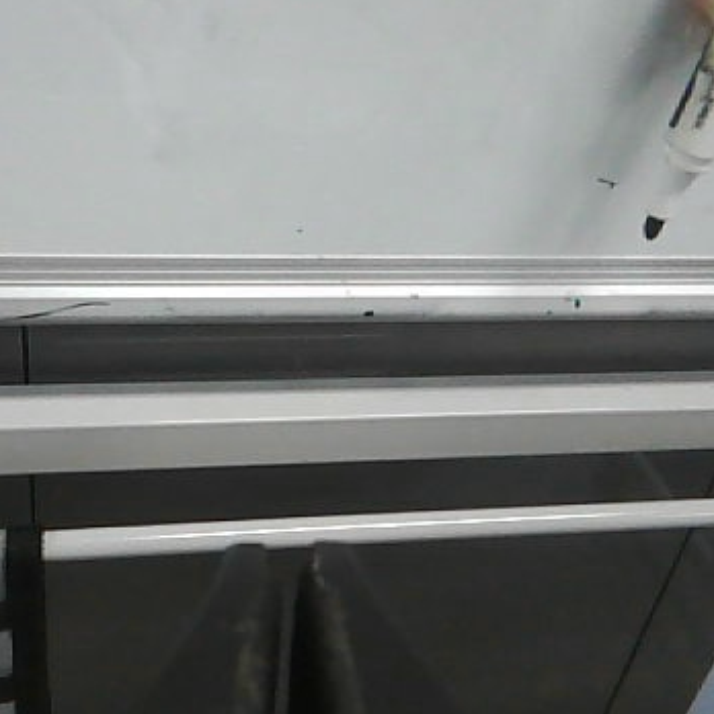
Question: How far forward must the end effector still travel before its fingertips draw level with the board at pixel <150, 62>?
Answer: 14.8 cm

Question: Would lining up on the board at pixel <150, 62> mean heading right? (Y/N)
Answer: N

